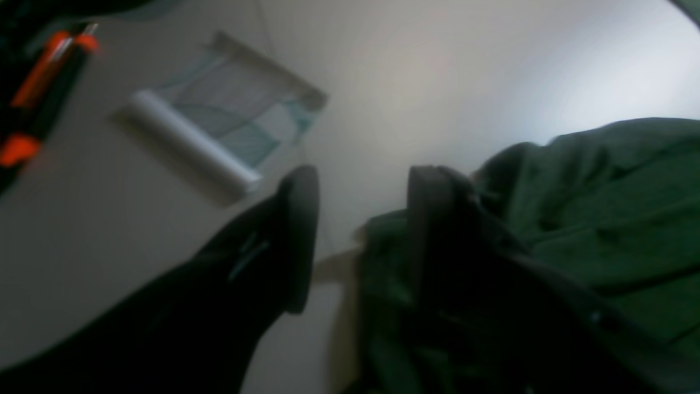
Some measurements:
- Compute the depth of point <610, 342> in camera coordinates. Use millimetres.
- 49 mm.
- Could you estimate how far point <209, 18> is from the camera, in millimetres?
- 326 mm.
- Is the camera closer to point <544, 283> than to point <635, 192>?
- Yes.
